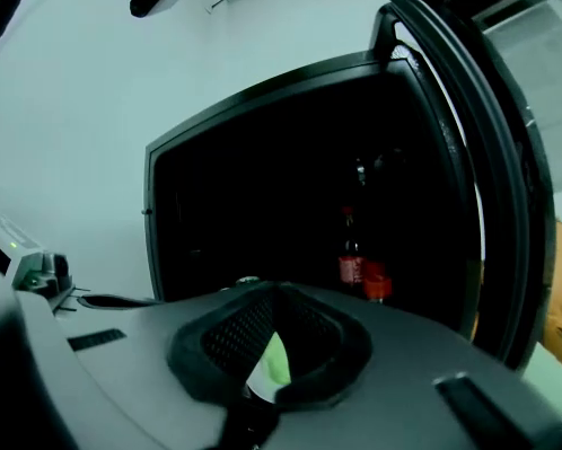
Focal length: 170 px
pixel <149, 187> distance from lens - 8.7 inches.
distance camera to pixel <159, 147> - 8.4 inches.
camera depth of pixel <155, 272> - 8.7 inches.
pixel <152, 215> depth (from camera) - 8.7 inches.
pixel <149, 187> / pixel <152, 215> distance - 1.8 inches.
